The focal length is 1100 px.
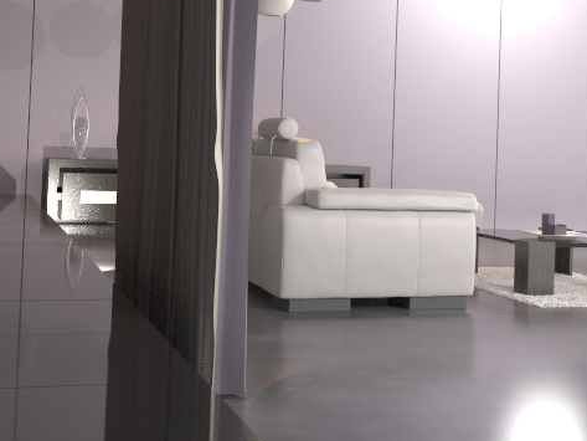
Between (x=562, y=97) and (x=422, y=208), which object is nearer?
(x=422, y=208)

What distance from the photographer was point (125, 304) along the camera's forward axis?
2.97 meters

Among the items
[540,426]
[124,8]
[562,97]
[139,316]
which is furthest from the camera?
[562,97]

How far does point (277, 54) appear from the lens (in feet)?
29.8

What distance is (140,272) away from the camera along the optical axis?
12.5ft

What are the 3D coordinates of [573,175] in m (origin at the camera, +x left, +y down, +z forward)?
(-2.57, -0.40, 9.93)

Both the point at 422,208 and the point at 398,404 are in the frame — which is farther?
the point at 422,208

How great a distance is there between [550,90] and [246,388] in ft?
23.2

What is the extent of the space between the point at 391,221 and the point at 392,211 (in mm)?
50

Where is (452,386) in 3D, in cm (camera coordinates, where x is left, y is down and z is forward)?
(-50, 51, 346)

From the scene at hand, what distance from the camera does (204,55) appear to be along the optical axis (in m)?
2.84

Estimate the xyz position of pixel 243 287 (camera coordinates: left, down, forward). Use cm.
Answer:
(14, 19, 322)

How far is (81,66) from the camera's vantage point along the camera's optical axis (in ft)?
28.4

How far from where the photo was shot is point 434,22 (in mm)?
9446

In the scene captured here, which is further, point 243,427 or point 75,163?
point 75,163

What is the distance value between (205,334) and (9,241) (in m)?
2.03

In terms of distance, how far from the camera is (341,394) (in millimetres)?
3333

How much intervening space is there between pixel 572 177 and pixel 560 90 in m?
0.81

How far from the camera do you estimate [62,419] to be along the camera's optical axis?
5.88ft

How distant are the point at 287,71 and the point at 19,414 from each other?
746cm

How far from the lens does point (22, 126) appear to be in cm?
858

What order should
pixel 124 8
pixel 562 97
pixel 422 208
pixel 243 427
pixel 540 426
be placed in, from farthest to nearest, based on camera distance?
pixel 562 97 > pixel 422 208 > pixel 124 8 > pixel 540 426 > pixel 243 427

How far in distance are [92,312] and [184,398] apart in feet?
3.12
